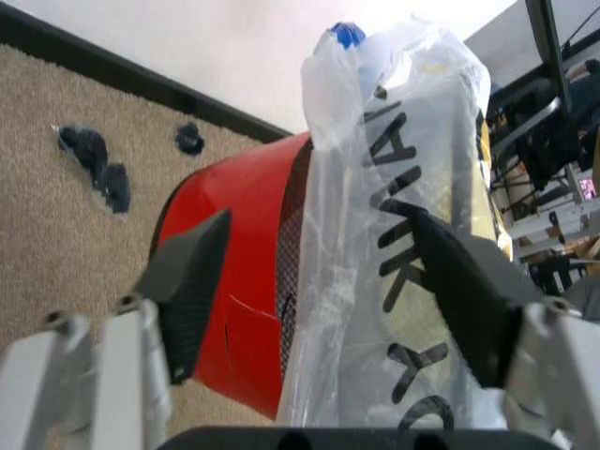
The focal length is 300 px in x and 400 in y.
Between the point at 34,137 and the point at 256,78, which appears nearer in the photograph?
the point at 34,137

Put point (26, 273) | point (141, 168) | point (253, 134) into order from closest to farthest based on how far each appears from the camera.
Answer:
point (26, 273), point (141, 168), point (253, 134)

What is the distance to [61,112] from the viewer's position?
16.12 inches

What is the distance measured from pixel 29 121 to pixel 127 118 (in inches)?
4.83

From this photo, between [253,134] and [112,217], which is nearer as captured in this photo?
[112,217]

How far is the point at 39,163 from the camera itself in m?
0.380

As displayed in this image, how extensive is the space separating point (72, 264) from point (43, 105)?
0.164 meters

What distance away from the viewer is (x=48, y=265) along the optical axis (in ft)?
1.194

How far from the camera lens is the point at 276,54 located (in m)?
0.509

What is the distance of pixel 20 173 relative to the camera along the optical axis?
0.363 meters

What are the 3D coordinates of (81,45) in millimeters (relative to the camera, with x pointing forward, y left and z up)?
(404, 291, 187)

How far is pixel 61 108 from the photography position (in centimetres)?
41.1

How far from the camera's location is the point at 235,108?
590mm

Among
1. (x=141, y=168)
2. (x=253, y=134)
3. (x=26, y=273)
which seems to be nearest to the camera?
(x=26, y=273)

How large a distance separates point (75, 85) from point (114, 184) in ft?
0.381

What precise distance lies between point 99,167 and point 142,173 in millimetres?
60

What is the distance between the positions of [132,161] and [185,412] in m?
0.295

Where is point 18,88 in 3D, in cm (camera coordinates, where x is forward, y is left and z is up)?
(37.9, 35.1, 13.4)

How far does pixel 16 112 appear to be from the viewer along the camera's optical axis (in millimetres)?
373

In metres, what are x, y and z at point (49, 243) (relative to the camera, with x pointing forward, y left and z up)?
(0.370, 0.305, -0.012)

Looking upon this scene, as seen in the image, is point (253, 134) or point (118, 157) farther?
point (253, 134)

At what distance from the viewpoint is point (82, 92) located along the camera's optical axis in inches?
17.07

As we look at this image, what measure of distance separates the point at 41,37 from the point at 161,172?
0.192 metres
